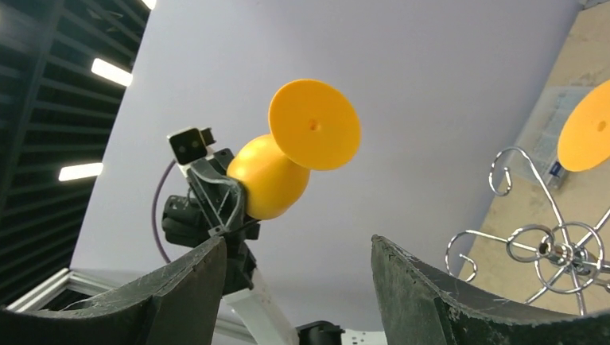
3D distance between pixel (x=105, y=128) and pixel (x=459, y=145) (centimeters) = 306.7
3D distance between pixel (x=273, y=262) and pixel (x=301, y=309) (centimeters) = 15.3
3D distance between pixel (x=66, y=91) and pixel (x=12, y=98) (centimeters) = 48.1
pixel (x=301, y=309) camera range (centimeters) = 89.8
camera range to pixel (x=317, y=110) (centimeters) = 26.6
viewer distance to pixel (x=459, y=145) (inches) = 33.6
